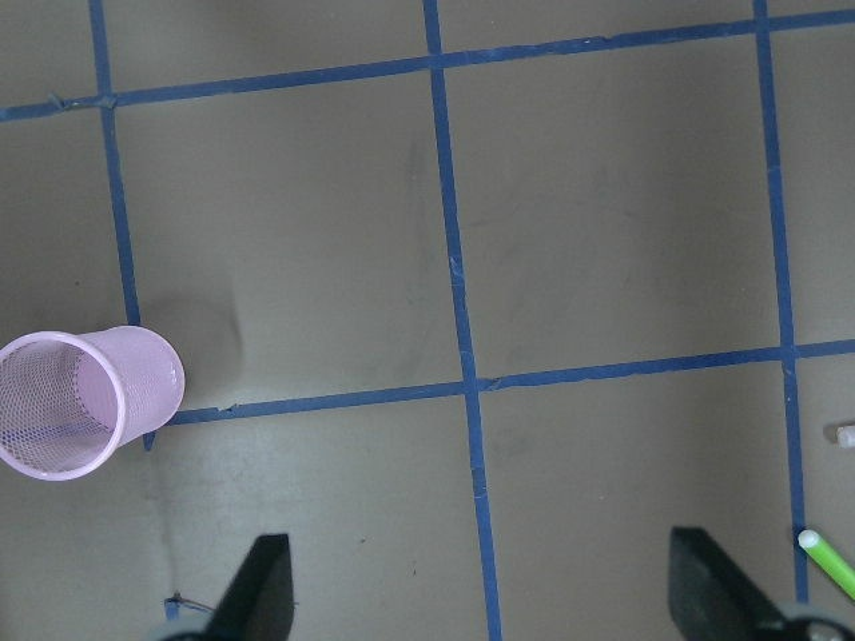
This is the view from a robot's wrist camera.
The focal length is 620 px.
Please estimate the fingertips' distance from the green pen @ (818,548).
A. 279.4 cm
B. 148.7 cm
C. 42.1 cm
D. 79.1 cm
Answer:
C.
